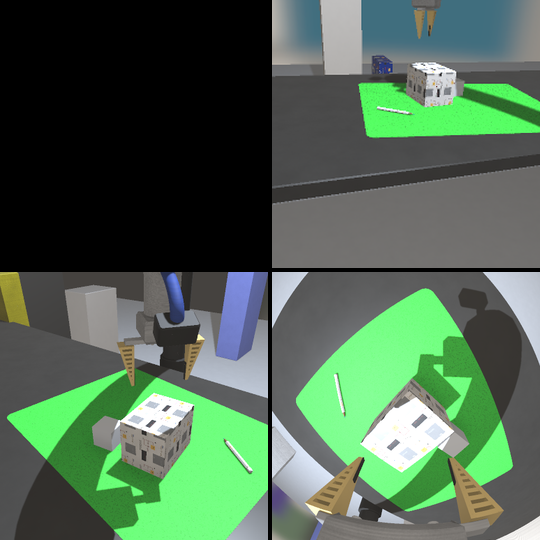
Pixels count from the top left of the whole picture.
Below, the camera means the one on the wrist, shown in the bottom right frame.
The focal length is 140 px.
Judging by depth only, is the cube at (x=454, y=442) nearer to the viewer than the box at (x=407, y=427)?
No.
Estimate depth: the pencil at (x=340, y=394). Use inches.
I'd say 10.7 in.
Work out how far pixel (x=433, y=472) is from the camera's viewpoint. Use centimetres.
Its depth is about 33.5 cm.
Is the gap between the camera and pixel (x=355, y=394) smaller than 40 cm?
Yes.
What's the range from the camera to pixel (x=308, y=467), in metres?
Close to 1.677 m.
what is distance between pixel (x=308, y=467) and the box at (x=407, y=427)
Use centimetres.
About 227.0 cm, straight-line.
